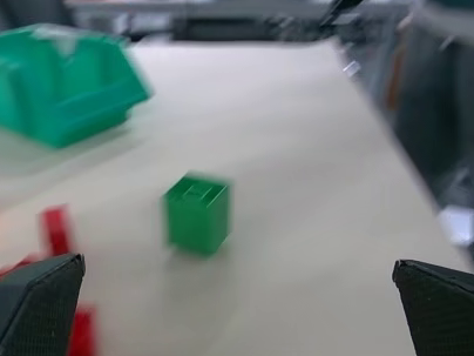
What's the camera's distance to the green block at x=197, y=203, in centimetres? Estimated at 28.1 cm.
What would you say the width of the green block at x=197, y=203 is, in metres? 0.040 m or so.
